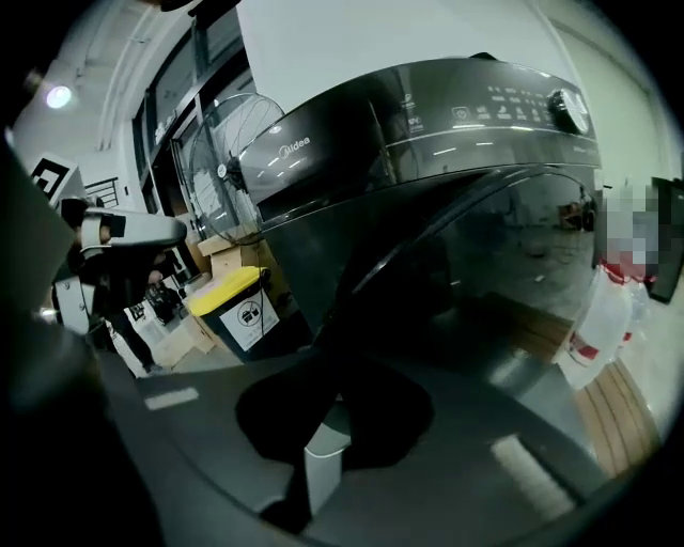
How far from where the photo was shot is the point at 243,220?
1.451 metres

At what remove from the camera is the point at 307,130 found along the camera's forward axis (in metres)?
0.155

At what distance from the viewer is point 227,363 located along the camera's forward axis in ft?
2.996

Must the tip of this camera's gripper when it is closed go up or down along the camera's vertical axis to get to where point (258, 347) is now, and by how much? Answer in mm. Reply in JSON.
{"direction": "down", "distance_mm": 333}

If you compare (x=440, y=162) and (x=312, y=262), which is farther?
(x=312, y=262)

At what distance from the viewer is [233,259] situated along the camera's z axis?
1063mm

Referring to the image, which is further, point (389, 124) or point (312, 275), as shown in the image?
point (312, 275)

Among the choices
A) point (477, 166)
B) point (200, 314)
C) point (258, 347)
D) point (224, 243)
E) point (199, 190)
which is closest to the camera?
point (477, 166)

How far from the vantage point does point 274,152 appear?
178 mm

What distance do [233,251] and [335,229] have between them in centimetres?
116.5

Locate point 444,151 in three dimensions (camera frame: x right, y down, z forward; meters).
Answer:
(0.103, -0.120, 0.125)

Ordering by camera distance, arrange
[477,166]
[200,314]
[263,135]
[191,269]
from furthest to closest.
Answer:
1. [191,269]
2. [200,314]
3. [263,135]
4. [477,166]

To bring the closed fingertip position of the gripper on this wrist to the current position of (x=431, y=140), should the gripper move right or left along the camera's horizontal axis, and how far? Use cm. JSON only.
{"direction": "right", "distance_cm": 9.7}

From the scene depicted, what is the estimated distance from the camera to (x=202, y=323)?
2.987 feet

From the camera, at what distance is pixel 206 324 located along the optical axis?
553 mm

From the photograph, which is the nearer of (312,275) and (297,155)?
(297,155)

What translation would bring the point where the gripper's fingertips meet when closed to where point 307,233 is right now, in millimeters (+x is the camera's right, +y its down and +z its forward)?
(-40, -102, 107)

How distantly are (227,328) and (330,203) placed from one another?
707 mm

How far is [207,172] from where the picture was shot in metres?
1.303

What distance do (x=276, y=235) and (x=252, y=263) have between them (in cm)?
106.3

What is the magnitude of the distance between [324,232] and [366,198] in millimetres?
68

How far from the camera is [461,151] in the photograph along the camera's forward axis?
119mm

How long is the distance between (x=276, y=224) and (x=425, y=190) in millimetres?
202

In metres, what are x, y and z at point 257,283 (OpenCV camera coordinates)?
(-0.386, 0.064, 0.686)

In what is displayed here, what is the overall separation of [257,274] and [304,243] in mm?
596

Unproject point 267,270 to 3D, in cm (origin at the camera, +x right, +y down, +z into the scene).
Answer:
(-35.6, 0.6, 73.5)

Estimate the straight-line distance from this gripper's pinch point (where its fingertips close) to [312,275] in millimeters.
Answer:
148
